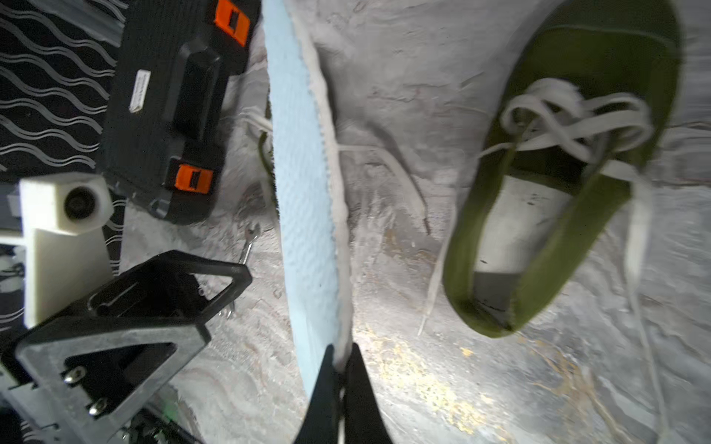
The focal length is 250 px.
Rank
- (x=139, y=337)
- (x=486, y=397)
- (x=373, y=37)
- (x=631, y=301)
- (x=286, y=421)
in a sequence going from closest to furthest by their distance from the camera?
1. (x=139, y=337)
2. (x=631, y=301)
3. (x=486, y=397)
4. (x=373, y=37)
5. (x=286, y=421)

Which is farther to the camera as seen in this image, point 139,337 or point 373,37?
point 373,37

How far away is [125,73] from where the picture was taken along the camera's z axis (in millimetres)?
439

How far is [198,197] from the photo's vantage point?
40.0 centimetres

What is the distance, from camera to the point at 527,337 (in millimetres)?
219

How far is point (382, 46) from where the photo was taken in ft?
0.98

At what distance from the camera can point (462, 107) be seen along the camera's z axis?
255mm

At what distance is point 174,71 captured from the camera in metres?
0.37

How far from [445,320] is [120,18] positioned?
2.863 ft

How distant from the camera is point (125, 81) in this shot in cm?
43.6

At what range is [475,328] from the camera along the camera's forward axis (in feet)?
0.62

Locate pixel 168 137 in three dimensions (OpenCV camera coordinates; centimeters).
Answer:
(-25.8, -10.9, 36.5)

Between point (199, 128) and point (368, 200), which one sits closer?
point (368, 200)

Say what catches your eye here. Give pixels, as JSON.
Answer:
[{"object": "olive shoe", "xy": [558, 191]}]

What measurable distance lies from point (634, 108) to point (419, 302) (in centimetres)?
20.5

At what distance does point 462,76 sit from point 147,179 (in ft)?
1.47

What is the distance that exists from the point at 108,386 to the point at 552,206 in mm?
337

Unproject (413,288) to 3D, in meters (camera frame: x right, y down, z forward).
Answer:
(0.074, 0.070, 0.266)
